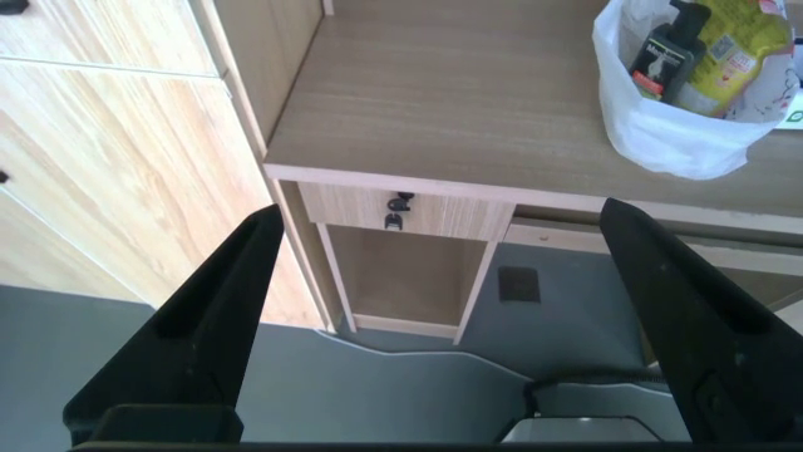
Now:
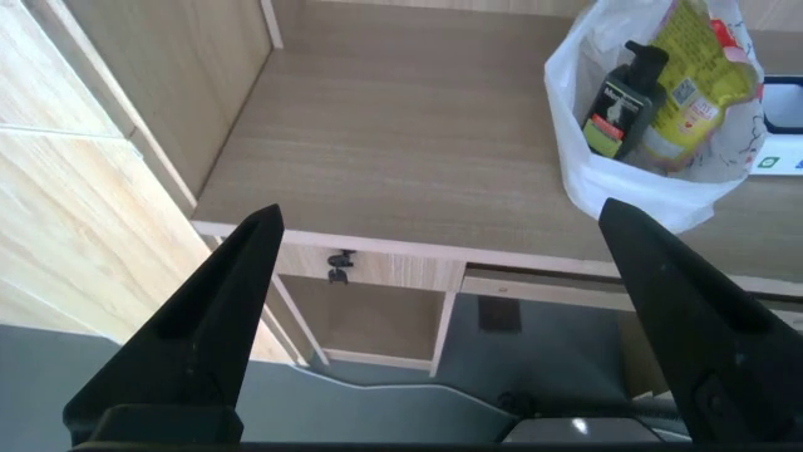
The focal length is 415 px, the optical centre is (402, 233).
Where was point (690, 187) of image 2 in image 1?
[732, 127]
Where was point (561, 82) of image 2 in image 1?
[608, 38]
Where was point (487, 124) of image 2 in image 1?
[531, 83]
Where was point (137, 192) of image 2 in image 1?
[216, 135]
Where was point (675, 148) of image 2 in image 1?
[710, 103]
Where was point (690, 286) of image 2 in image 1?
on the gripper
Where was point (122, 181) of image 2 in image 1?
[205, 123]
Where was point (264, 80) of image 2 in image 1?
[318, 42]
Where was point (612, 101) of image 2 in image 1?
[654, 57]
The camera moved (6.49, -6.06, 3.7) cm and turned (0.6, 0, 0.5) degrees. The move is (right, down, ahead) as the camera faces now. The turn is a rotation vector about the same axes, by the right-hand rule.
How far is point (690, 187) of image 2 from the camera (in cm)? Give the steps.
Match in image 1: (732, 127)
Lens distortion: small
Corrected for the turn = (732, 127) rotated by (-0.6, 0, -0.5) degrees = (730, 129)
Disparity in y = 129 - 187 = -58 px
Pixels from centre = 129 - 233 = -104 px
Depth = (focal length * move down - pixels from centre * move ahead) / disparity = (415 * (-6.06) - (-104) * 3.7) / (-58) = (-2514.9 - (-384.8)) / (-58) = -2130.1 / (-58) = 36.7 cm
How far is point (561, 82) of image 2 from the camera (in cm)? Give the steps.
Match in image 1: (608, 38)
Lens distortion: small
Corrected for the turn = (608, 38) rotated by (-0.6, 0, -0.5) degrees = (605, 42)
Disparity in x = 605 - 561 = 44 px
Pixels from centre = 605 - 402 = 203 px
Depth = (focal length * move right - pixels from centre * move ahead) / disparity = (415 * 6.49 - 203 * 3.7) / 44 = (2693.35 - 751.1) / 44 = 1942.25 / 44 = 44.1 cm
